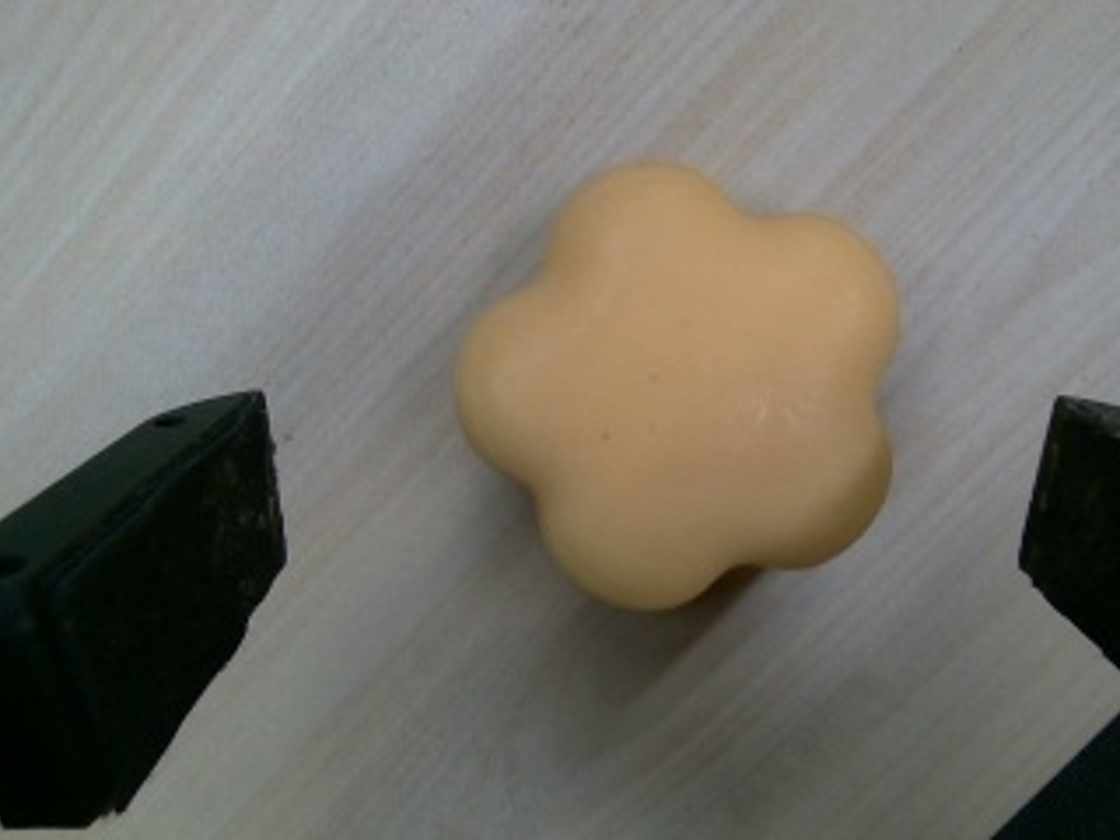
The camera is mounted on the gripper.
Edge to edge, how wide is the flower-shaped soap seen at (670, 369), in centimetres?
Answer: 5.7 cm.
